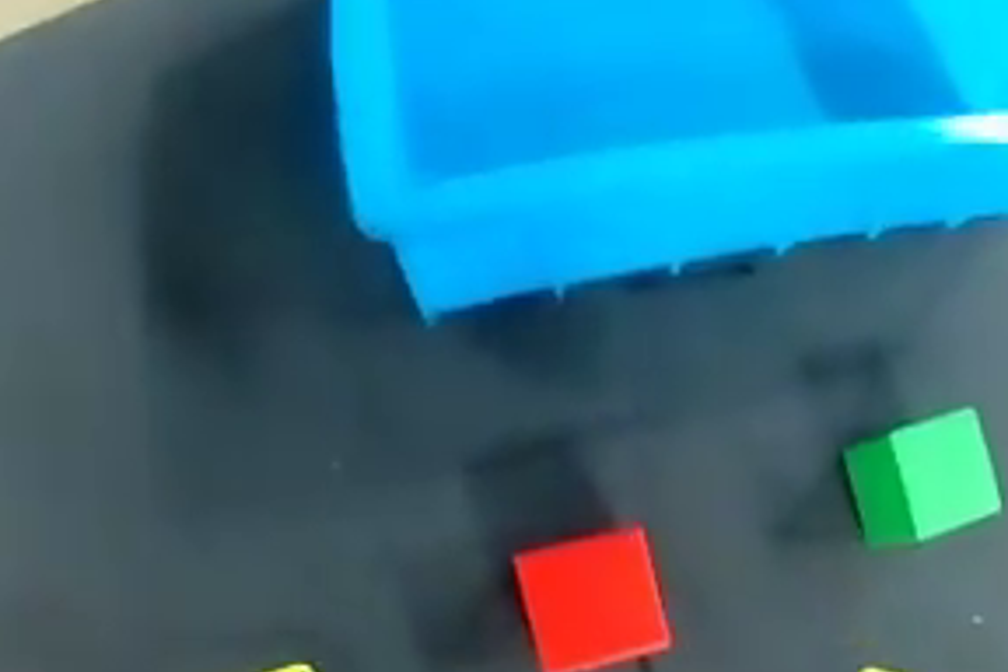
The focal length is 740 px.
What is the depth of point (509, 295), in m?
0.201
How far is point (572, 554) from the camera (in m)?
0.165
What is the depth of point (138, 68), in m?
0.219
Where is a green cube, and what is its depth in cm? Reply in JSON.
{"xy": [925, 474], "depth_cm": 17.4}
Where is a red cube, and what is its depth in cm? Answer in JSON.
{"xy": [586, 600], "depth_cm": 16.3}
